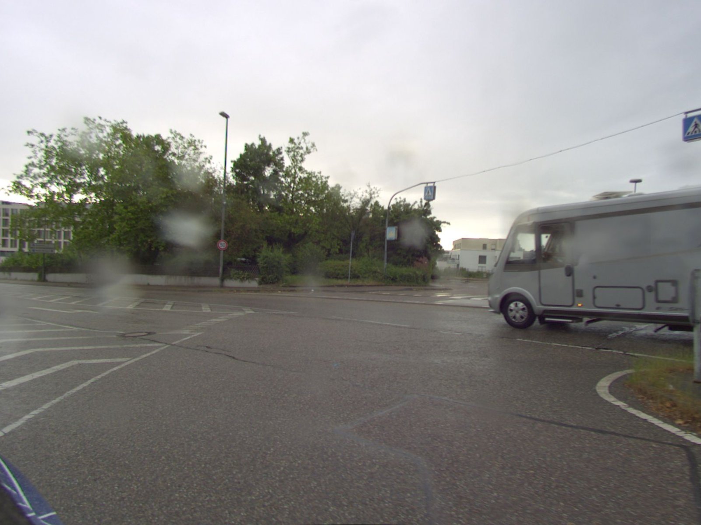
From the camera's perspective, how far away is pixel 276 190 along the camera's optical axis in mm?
32352

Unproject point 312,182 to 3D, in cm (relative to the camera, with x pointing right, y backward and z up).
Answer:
(-293, -3339, 594)

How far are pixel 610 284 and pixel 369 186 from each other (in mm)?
24528

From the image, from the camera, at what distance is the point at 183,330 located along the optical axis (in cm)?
1008

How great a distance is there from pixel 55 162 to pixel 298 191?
24338 mm

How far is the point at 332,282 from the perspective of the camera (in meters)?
26.0

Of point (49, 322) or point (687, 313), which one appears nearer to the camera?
point (687, 313)

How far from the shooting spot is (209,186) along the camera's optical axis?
97.8ft

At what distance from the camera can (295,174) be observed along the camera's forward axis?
3294 centimetres

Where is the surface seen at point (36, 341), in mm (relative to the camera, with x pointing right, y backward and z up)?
(-6425, -9060, -1561)

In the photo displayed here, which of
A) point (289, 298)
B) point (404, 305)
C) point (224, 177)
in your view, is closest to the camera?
point (404, 305)

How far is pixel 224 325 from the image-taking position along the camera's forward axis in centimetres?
1100

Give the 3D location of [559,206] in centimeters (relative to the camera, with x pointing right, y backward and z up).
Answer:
(422, -873, 110)

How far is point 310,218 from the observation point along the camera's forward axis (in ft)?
102

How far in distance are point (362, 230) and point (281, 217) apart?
829 centimetres

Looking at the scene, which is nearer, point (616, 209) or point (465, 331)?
point (616, 209)

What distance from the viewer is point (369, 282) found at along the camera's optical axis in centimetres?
2652

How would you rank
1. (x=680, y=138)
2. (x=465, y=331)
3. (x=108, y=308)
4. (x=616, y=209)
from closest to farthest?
(x=680, y=138)
(x=616, y=209)
(x=465, y=331)
(x=108, y=308)

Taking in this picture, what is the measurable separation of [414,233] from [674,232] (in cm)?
2421

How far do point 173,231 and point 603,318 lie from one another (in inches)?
1269

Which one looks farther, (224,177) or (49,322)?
(224,177)

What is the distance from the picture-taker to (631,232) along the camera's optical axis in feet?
25.7

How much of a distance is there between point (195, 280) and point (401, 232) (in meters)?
15.2
